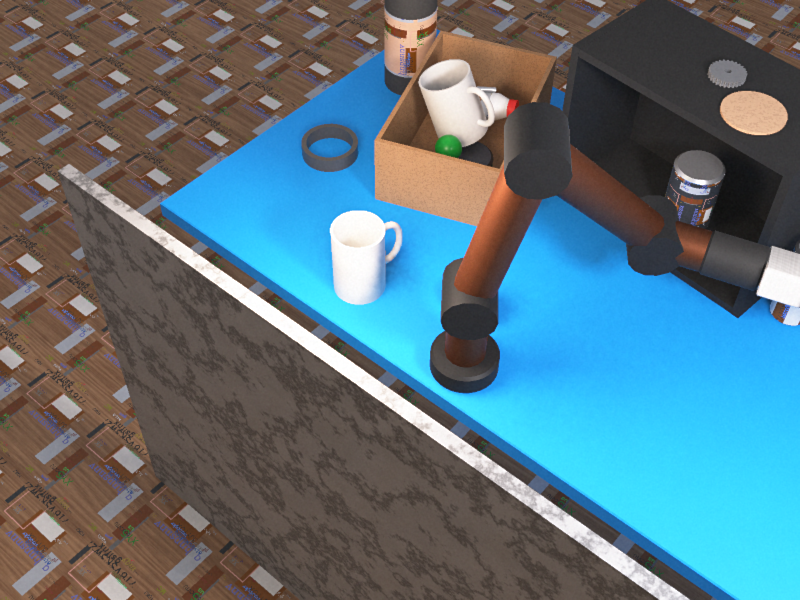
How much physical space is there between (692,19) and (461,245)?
1.524ft

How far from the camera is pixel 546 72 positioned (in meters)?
1.671

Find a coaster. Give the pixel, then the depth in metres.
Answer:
(753, 113), 1.354 metres

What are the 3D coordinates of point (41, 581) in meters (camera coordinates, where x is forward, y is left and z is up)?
(1.917, 0.657, -0.516)

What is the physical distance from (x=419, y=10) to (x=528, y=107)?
2.057 feet

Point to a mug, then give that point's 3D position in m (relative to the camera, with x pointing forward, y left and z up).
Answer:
(361, 264), at (1.443, 0.053, 0.049)

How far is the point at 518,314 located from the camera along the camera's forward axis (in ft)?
4.909

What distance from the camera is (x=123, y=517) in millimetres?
2004

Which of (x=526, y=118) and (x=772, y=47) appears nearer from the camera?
(x=526, y=118)

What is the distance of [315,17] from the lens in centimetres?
309.3

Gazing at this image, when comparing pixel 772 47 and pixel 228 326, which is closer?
pixel 228 326

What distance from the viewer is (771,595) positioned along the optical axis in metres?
1.218

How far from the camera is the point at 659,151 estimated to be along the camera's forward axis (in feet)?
5.568

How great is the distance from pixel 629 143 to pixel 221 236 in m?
0.682

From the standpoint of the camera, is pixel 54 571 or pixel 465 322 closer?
pixel 465 322

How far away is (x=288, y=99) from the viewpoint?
9.318 ft

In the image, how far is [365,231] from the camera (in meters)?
1.495

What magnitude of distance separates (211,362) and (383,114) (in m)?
0.557

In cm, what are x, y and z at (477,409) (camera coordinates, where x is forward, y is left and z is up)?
(138.8, -10.3, -14.5)
